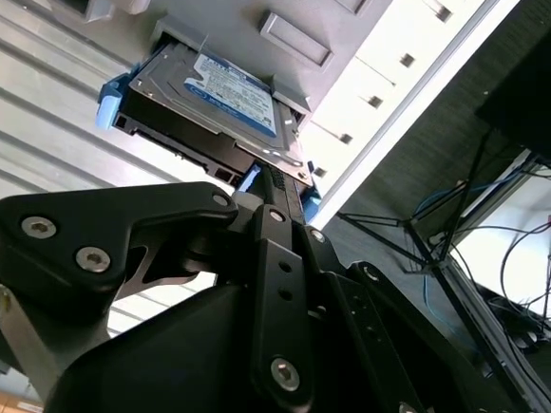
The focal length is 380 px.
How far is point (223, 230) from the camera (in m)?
0.111
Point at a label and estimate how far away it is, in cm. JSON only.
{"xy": [231, 89], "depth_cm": 23.7}
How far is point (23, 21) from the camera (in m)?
0.289
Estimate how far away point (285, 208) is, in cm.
13.3
